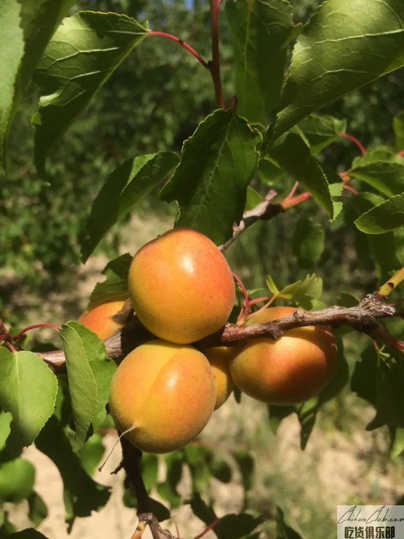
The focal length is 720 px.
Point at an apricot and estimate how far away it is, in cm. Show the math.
Pixel: (181, 286)
Opposite edges: (166, 232), (197, 340)
Span in the image = √((197 − 166)² + (340 − 232)²) = 112 px
Real span ≈ 4.4 cm
Distance = focal length × real span ÷ span in the image = 720 × 4.4 ÷ 112 = 28.3 cm
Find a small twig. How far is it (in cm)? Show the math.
Pixel: (254, 217)
Opposite edges: (218, 248), (277, 193)
Span in the image = √((277 − 218)² + (248 − 193)²) = 81 px
Real span ≈ 4.0 cm
Distance = focal length × real span ÷ span in the image = 720 × 4.0 ÷ 81 = 35.6 cm
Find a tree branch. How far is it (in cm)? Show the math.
Pixel: (269, 329)
Opposite edges: (40, 353), (393, 310)
Span in the image = √((393 − 40)² + (353 − 310)²) = 356 px
Real span ≈ 14.4 cm
Distance = focal length × real span ÷ span in the image = 720 × 14.4 ÷ 356 = 29.1 cm
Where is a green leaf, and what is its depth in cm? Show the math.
Pixel: (77, 69)
Opposite edges: (35, 165), (114, 13)
Span in the image = √((114 − 35)² + (165 − 13)²) = 171 px
Real span ≈ 6.9 cm
Distance = focal length × real span ÷ span in the image = 720 × 6.9 ÷ 171 = 29.1 cm
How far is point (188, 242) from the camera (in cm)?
28.4
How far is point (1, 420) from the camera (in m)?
0.312
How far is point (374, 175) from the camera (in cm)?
34.2
